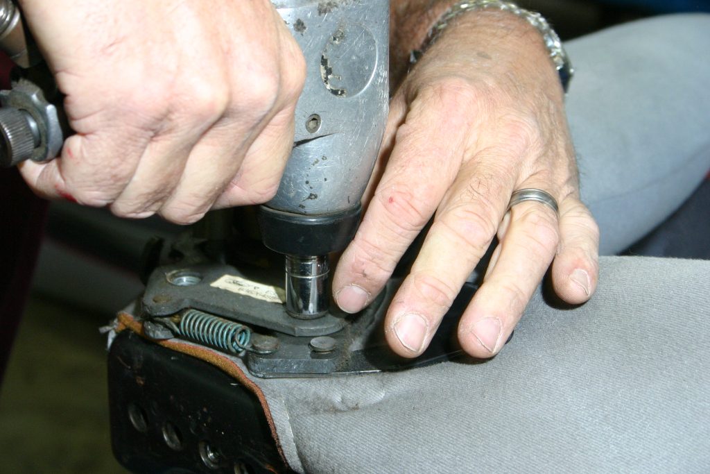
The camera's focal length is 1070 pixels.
Input: Pixel (173, 146) nearer to the lens than the silver ring? True or false?
Output: true
Input: Depth estimate for the green coil spring, please. I need it in inches. Digits only.
Output: 18.6
Input: Using depth, how far is the silver ring at (533, 198) from the green coil spring at (214, 331) in inches? Digits only.
Output: 6.2
Input: please estimate depth for pixel (506, 282)
I need it in inches. Digits only.
Output: 17.9
Input: Can you tell if pixel (426, 391) is more than 27 inches away from the camera? True or false?
Output: false
Input: depth of pixel (240, 172)
I need it in inches. Digits only.
Output: 16.3
Input: Give the 3D distance separating pixel (173, 146) and pixel (426, 391). I need it in inches. Digits only.
Output: 5.7
Input: How far from pixel (506, 282) is pixel (240, 172) in inches? Digits only.
Output: 4.9
